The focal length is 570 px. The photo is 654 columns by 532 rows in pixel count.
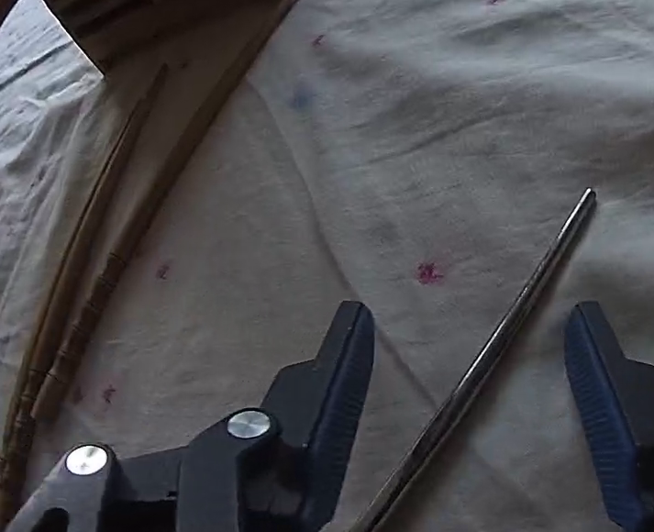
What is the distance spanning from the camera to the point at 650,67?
145 mm

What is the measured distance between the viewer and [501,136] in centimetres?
15.9

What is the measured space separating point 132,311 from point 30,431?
67mm

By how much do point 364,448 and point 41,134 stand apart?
28.7 cm

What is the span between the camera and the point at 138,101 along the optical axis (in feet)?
0.871

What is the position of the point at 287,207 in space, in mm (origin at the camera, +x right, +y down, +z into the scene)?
(-13, -19, 185)

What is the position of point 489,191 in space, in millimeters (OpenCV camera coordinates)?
(45, -21, 152)

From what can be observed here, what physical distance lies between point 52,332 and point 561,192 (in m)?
0.192

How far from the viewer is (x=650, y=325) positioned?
111mm

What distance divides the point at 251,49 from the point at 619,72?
164 millimetres

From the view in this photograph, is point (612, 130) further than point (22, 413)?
No

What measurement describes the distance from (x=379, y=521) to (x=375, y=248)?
0.248 ft

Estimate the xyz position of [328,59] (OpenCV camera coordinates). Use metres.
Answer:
(-0.001, -0.083, 0.218)

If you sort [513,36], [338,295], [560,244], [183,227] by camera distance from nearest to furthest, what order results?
[560,244]
[338,295]
[513,36]
[183,227]

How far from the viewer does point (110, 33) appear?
11.65 inches

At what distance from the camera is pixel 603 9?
16.7 centimetres

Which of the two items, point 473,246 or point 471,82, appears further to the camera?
point 471,82

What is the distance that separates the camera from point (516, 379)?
123mm

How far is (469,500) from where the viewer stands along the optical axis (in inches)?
4.53

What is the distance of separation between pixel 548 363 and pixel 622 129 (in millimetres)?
71

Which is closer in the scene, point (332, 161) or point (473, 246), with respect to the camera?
point (473, 246)

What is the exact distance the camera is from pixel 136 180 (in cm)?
23.5

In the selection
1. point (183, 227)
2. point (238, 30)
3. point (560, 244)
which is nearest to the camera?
point (560, 244)
